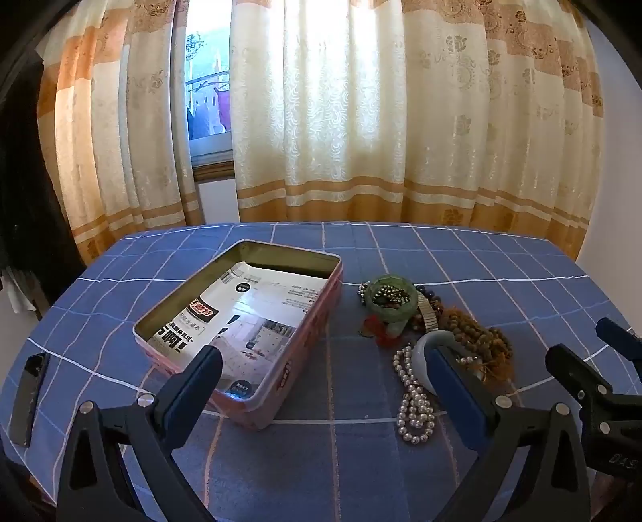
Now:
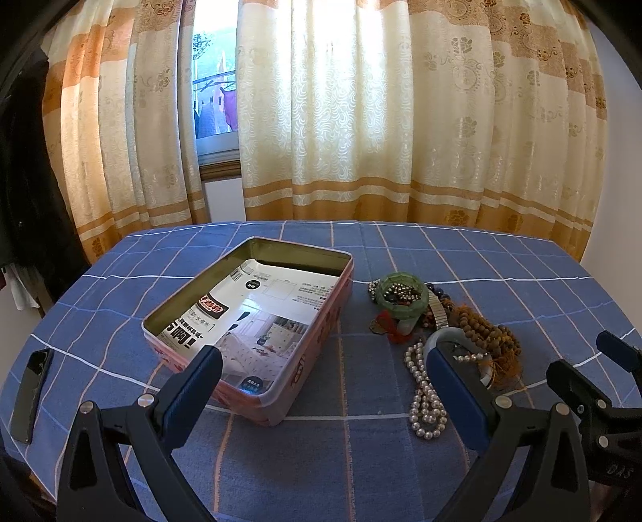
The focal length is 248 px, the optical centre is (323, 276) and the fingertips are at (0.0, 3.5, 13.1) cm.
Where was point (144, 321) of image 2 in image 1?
[135, 325]
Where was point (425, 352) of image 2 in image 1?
[414, 355]
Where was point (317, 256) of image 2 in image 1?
[306, 259]
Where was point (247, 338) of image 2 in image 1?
[236, 342]
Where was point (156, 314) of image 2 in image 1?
[148, 317]
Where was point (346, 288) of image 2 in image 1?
[335, 291]
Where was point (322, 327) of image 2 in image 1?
[308, 330]
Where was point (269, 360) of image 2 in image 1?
[257, 363]
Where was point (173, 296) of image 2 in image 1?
[165, 299]
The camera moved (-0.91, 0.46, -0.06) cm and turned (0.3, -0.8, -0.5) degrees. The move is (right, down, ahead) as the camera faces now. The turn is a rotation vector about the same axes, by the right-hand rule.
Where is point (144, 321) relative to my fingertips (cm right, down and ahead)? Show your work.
Same point in image 1: (135, 325)
Lens distortion: too large to triangulate
Estimated depth ≈ 18.6 cm
Right of the camera ≈ -16.9 cm
Down from the camera ≈ 4.2 cm
Offset = (right, down, depth) - fingertips = (-16.9, 4.2, 18.6) - (0.0, 3.5, 13.1) = (-16.9, 0.7, 5.5) cm
Would closing now pinch that exact spot? no
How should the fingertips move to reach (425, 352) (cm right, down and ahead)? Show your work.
Same point in image 1: (414, 355)
Lens distortion: small
Corrected for the turn = (414, 355) rotated by (-0.3, 0.8, 0.5) degrees = (417, 358)
Parallax in x = 417 - 425 = -8 px, too small to triangulate
Estimated depth ≈ 19.9 cm
Right of the camera ≈ 9.1 cm
Down from the camera ≈ 6.7 cm
Offset = (right, down, depth) - fingertips = (9.1, 6.7, 19.9) - (0.0, 3.5, 13.1) = (9.1, 3.2, 6.8) cm
Would closing now pinch that exact spot? no
